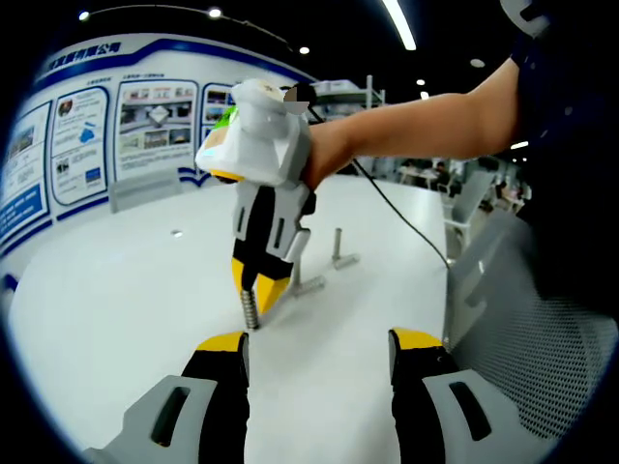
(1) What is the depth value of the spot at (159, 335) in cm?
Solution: 17.3
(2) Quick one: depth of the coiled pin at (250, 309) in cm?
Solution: 20.0
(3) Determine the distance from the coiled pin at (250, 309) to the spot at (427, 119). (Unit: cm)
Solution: 27.4
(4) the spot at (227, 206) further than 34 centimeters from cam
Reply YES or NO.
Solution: YES
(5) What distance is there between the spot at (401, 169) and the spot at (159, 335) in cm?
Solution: 496.3
